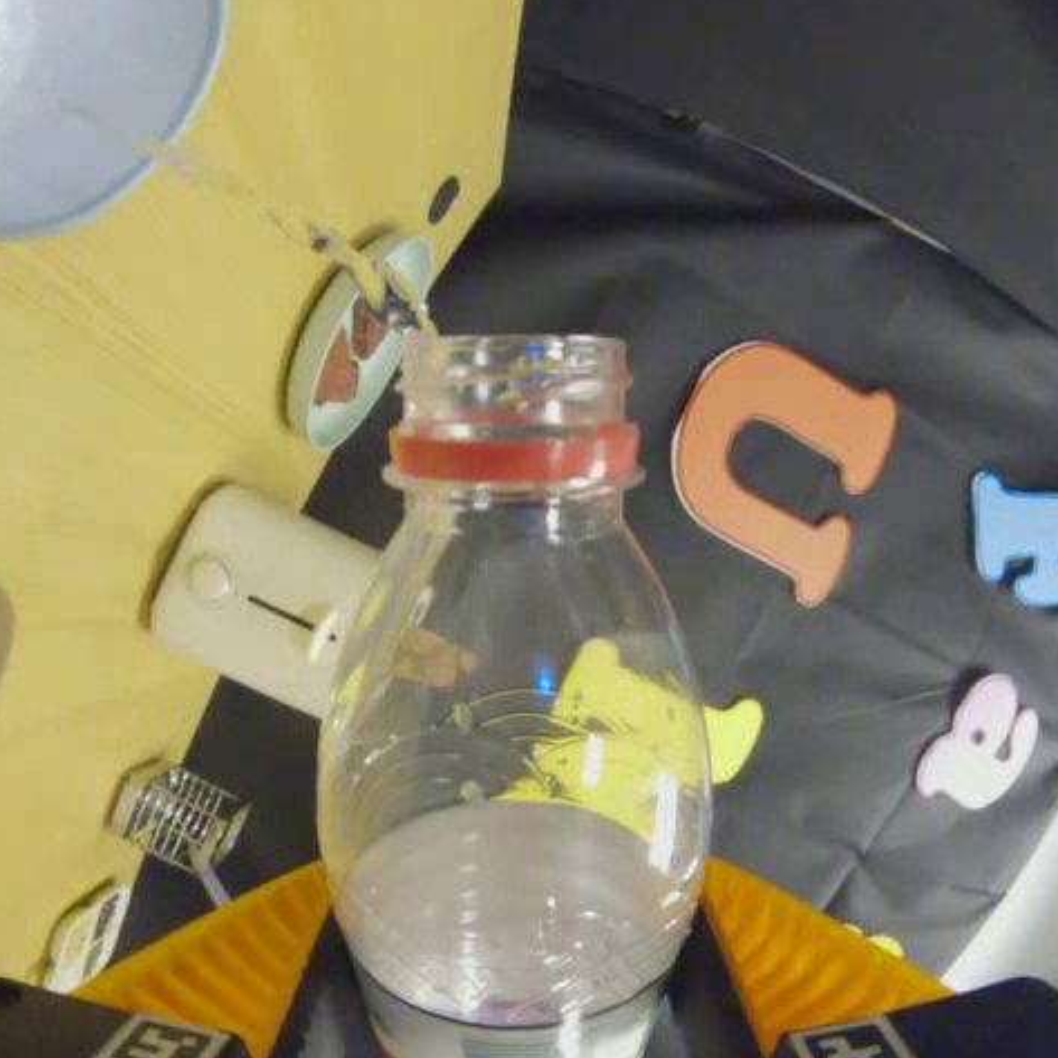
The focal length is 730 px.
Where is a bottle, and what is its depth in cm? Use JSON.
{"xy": [515, 739], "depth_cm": 9.1}
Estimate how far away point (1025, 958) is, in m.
1.09
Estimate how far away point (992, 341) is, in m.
0.89
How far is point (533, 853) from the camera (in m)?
0.09
